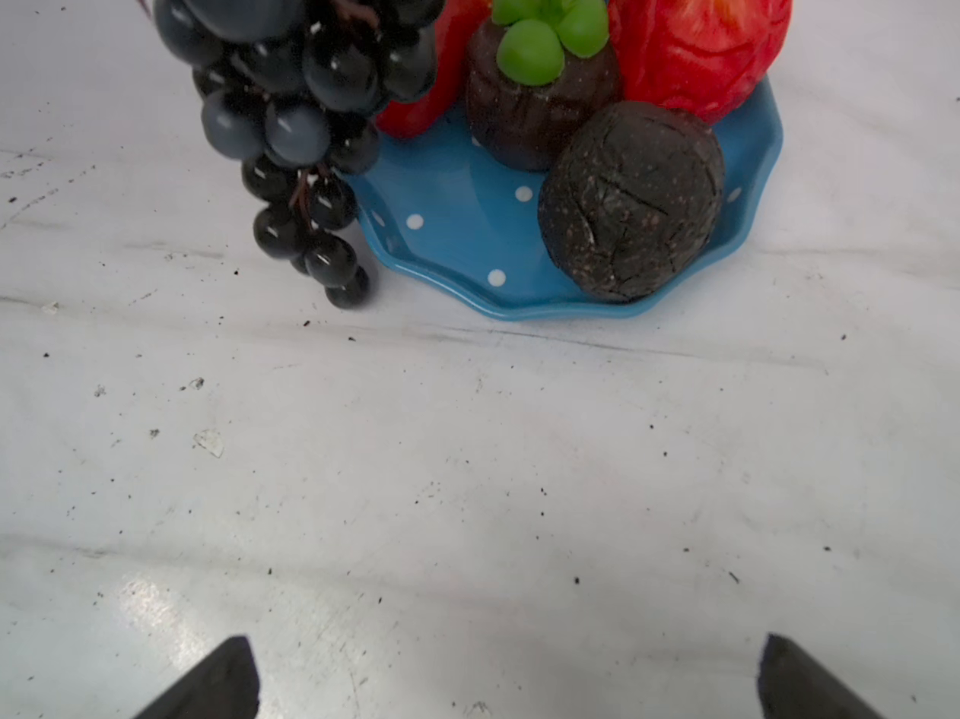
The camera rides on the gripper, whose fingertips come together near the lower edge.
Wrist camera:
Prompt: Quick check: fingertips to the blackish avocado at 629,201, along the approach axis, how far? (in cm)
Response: 10.2

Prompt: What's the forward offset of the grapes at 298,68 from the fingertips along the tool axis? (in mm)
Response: 90

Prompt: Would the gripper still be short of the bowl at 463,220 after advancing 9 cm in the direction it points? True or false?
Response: True

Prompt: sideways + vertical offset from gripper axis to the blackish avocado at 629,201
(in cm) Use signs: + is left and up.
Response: -3.6, +6.5

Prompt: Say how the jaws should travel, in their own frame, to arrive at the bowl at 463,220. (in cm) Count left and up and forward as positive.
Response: +2.0, +5.0, +16.2

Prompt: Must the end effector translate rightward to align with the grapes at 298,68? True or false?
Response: False

